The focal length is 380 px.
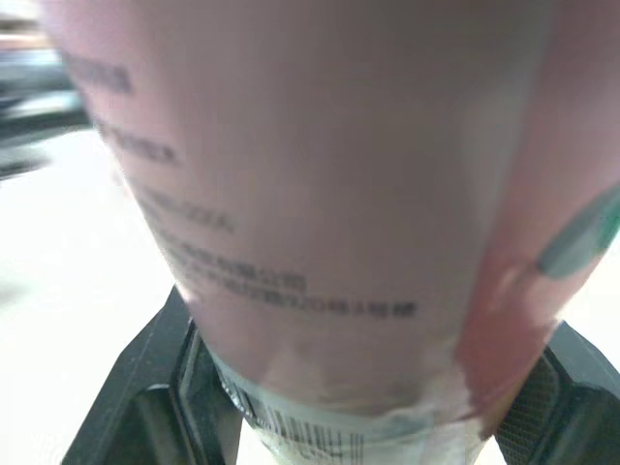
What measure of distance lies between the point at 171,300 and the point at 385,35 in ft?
0.187

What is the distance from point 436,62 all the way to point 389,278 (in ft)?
0.076

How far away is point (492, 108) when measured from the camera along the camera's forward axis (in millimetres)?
33

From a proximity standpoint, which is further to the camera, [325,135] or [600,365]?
[600,365]

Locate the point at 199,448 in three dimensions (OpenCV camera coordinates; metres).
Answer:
(-0.018, 0.035, 0.062)

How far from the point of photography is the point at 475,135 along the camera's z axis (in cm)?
3.5

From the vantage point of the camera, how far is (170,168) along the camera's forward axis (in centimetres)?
4.2

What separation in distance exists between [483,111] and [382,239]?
0.016 metres

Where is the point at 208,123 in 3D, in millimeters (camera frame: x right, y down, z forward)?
(-10, -11, 37)

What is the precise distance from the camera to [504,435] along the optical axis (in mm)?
69

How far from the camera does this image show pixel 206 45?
33mm

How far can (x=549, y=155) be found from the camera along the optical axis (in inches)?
1.45

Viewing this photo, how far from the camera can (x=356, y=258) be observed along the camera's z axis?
0.139 ft

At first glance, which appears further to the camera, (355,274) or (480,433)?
(480,433)

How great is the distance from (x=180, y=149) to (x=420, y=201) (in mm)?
25

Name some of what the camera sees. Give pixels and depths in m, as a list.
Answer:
- tube [329,194]: 0.038 m

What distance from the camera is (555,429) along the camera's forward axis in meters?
0.060
